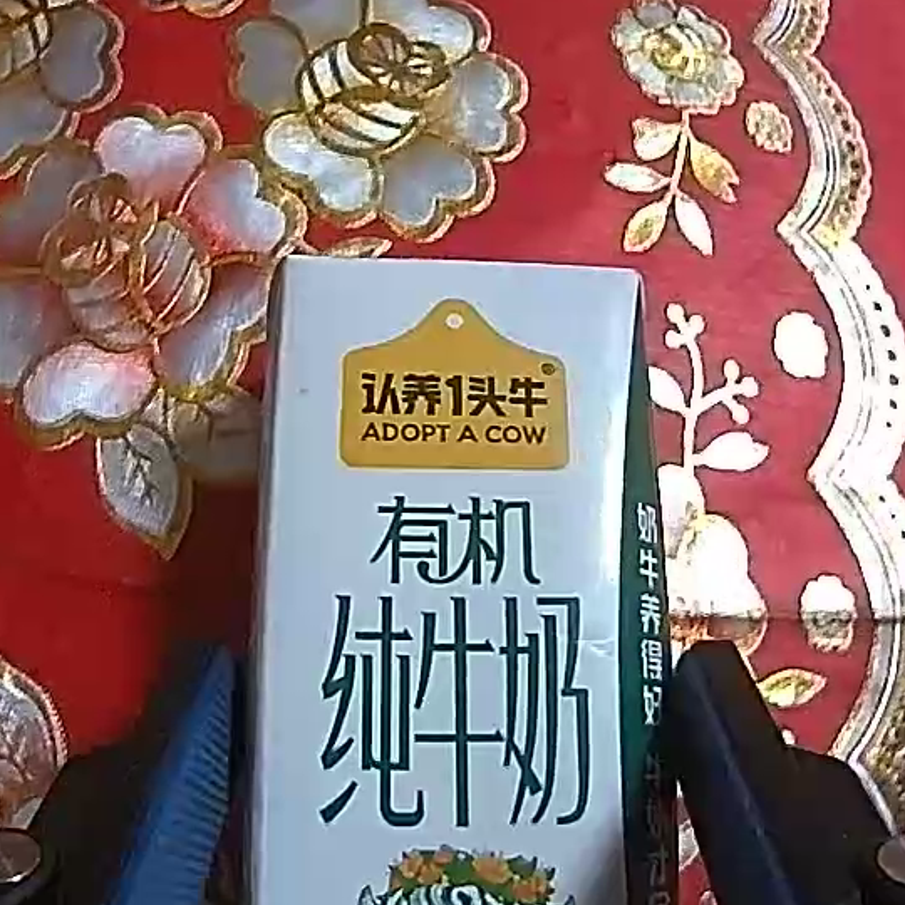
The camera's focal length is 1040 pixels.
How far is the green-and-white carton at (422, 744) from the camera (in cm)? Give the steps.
Physical span: about 4.1 cm
Endpoints: (255, 744), (652, 744)
Span in the image = 652 - 255 = 397 px
Depth = focal length * physical span / span in the image = 1040 * 4.1 / 397 = 10.7 cm
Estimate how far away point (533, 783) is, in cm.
9.9
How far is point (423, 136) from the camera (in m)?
0.182
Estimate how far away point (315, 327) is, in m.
0.114
